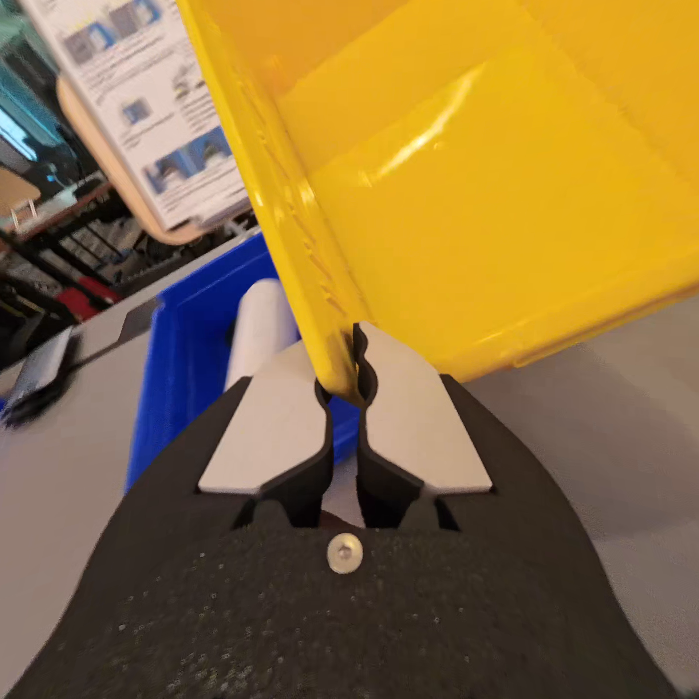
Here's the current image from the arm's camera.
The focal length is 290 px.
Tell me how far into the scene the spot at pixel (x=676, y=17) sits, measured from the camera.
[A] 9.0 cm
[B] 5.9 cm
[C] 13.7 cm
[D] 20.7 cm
C
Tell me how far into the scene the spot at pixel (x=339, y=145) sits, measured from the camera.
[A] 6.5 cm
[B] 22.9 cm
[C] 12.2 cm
B
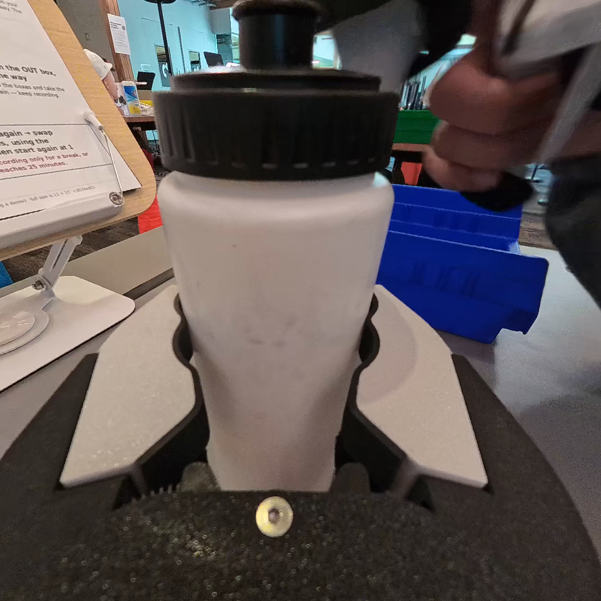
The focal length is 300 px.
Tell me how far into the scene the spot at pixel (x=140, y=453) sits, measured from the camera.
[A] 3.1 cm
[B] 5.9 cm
B
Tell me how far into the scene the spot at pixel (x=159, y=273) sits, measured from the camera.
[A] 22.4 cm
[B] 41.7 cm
B
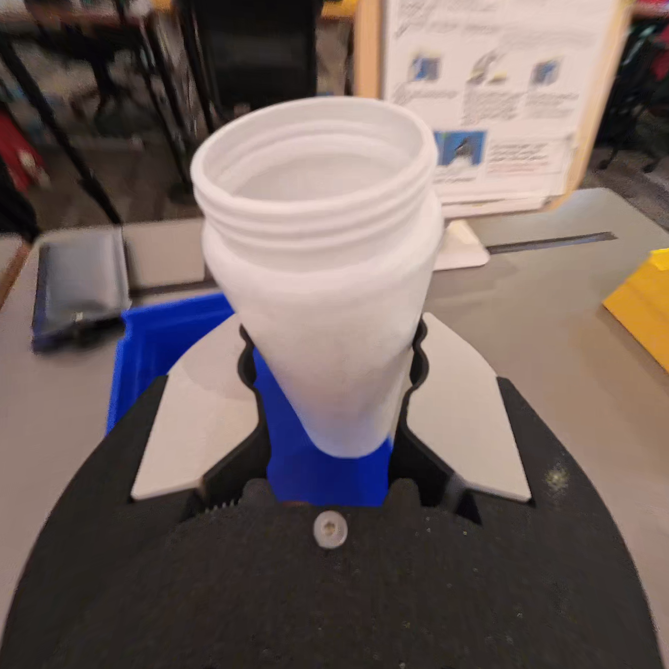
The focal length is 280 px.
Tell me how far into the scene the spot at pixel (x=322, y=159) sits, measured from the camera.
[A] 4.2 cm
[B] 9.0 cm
B
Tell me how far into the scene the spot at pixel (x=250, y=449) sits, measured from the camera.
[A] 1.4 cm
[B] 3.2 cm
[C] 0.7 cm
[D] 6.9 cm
D
